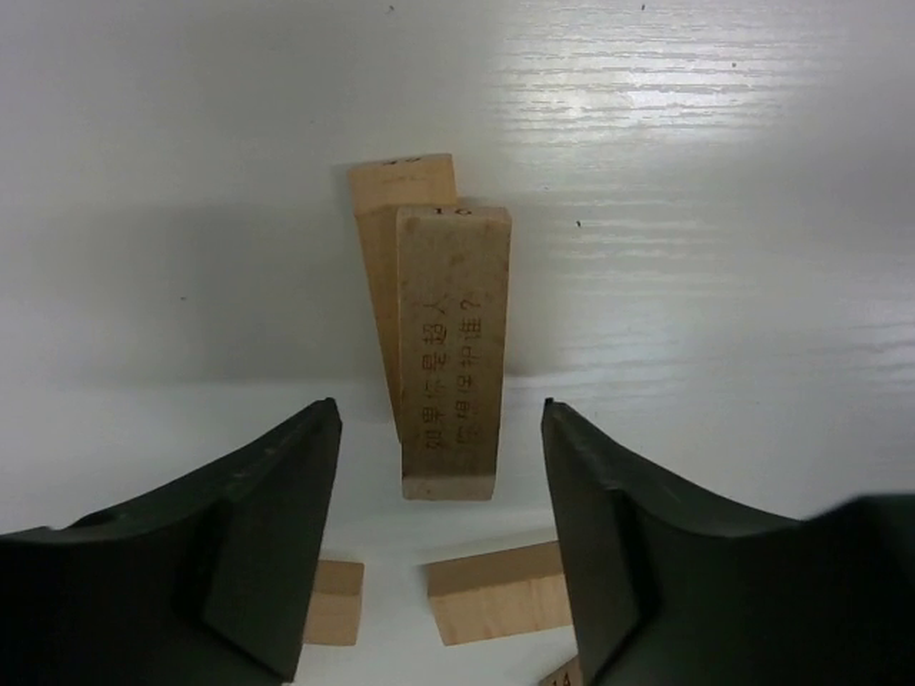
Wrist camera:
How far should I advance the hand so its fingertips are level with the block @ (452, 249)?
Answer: ~1.2 cm.
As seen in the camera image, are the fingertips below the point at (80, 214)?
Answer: Yes.
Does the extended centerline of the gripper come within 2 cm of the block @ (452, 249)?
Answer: No.
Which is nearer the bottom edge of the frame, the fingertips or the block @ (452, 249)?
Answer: The fingertips.
